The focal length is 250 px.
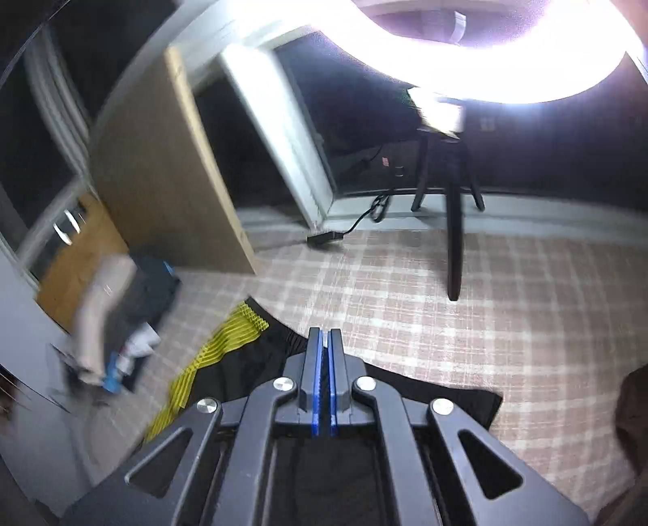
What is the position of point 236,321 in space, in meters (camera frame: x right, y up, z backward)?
(-0.127, -0.074, -0.333)

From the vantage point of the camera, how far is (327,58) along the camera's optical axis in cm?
24.3

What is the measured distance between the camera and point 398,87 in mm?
256

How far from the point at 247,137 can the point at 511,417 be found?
19.89 inches

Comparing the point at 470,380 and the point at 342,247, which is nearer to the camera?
the point at 470,380

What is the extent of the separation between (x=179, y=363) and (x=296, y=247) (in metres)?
0.280

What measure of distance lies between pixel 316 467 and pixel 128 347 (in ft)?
1.397

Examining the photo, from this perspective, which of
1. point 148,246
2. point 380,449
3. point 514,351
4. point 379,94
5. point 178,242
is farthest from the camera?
point 148,246

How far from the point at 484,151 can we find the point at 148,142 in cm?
52.5

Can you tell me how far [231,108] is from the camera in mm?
304

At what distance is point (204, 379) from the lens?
299 mm

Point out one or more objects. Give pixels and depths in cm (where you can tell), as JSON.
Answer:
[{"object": "light-stand leg", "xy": [453, 242]}, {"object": "black shorts", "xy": [259, 364], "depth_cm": 28.5}, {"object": "wooden board", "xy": [161, 170], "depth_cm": 31.2}, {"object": "plaid rug", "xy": [506, 323], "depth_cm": 21.1}, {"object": "cable", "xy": [357, 223]}]

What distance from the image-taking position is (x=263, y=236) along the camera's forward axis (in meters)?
0.452

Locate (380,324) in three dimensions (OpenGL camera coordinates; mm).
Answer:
(61, -61, -271)

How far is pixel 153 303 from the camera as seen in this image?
15.97 inches

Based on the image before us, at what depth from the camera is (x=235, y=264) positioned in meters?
0.413

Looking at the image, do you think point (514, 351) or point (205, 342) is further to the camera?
point (205, 342)

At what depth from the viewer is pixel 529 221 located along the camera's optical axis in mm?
262
